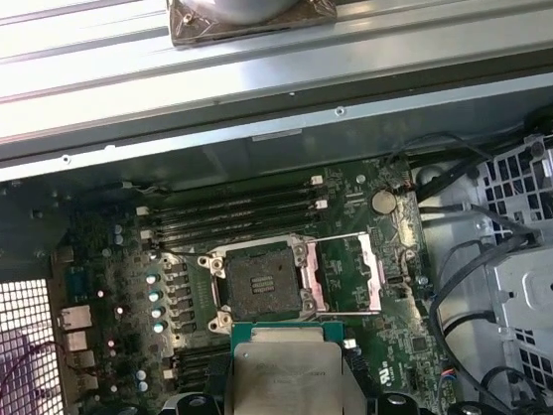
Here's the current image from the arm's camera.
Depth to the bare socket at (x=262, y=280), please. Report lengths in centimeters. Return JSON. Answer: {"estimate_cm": 33.1}
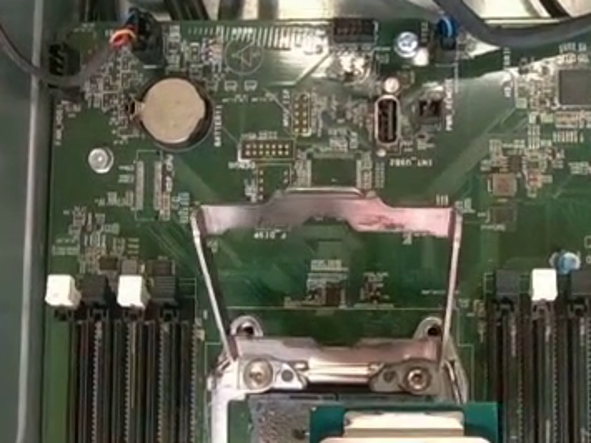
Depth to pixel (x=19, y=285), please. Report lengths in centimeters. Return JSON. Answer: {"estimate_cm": 20.1}
